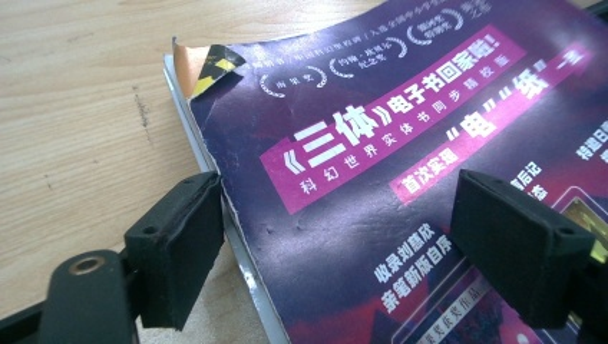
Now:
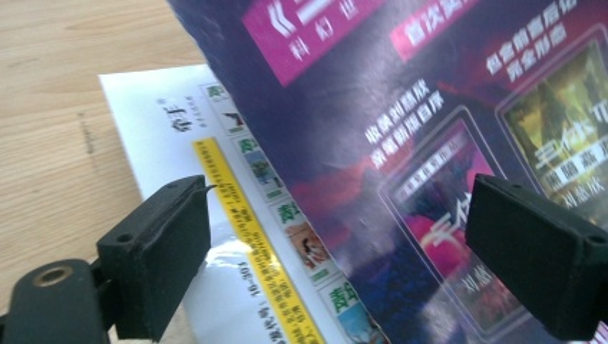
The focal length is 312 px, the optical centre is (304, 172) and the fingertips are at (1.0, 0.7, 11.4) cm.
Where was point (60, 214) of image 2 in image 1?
[119, 185]
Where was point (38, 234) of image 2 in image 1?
[99, 203]
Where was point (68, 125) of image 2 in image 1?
[123, 98]
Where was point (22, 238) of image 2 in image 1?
[84, 206]
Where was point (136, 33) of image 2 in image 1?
[186, 8]
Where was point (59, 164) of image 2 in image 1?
[116, 135]
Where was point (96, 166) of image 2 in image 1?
[151, 139]
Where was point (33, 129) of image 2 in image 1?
[91, 101]
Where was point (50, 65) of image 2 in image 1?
[105, 39]
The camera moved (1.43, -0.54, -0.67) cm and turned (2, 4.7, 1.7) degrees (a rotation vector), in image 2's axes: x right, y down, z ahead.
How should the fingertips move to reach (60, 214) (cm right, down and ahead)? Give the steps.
Match in image 1: (119, 185)
Lens distortion: small
Corrected for the turn = (119, 185) rotated by (-2, -4.7, -1.7) degrees = (83, 203)
Parallax in x = 83 - 60 = 23 px
Pixels from centre = 83 - 304 = -221 px
Depth = (focal length × move right - pixels from centre × move ahead) / parallax = (312 × 1.43 - (-221) × (-0.67)) / 23 = (446.16 - 148.07) / 23 = 298.09 / 23 = 13.0 cm
Right of the camera = (x - centre x) × depth / focal length = (60 - 304) × 13.0 / 312 = -10.2 cm
Down from the camera = (y - centre y) × depth / focal length = (214 - 172) × 13.0 / 312 = 1.8 cm
Offset = (right, down, depth) - fingertips = (-10.2, 1.8, 13.0) - (1.0, 0.7, 11.4) = (-11.2, 1.1, 1.6) cm
Would closing now pinch that exact spot? no
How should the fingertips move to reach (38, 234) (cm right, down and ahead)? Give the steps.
Match in image 1: (99, 203)
Lens distortion: small, but there's too little parallax to triangulate reliably
Depth ≈ 12.4 cm
Right of the camera = (x - centre x) × depth / focal length = (38 - 304) × 12.4 / 312 = -10.6 cm
Down from the camera = (y - centre y) × depth / focal length = (234 - 172) × 12.4 / 312 = 2.5 cm
Offset = (right, down, depth) - fingertips = (-10.6, 2.5, 12.4) - (1.0, 0.7, 11.4) = (-11.6, 1.8, 1.0) cm
Would closing now pinch that exact spot? no
